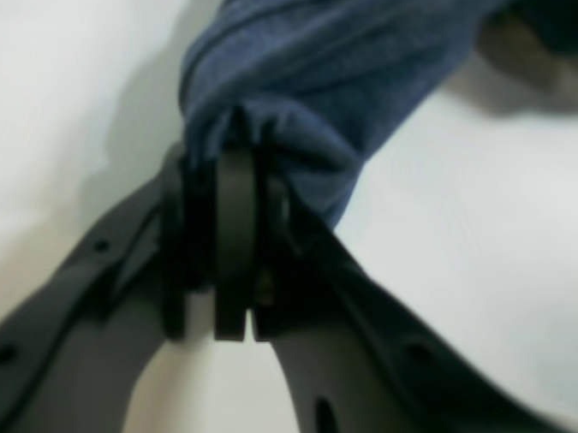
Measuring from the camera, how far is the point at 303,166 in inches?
4.26

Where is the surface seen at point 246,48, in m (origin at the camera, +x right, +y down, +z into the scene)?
(-0.009, -0.037, 0.100)

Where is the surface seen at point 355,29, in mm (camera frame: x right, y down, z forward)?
(14, -40, 101)

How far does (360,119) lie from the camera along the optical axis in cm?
11.3

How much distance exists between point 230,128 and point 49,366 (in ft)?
0.204

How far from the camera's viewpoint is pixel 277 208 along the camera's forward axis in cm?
9.1

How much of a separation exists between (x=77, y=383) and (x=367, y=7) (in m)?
0.090

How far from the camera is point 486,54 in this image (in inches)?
6.08

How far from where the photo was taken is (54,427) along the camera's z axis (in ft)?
0.189

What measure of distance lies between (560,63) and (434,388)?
0.136 m

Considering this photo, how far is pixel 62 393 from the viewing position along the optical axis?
0.059 metres

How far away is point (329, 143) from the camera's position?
0.348ft

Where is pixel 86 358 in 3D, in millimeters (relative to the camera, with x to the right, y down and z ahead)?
(-30, 21, 66)

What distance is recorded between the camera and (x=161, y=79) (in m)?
0.131

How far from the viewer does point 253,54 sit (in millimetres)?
99
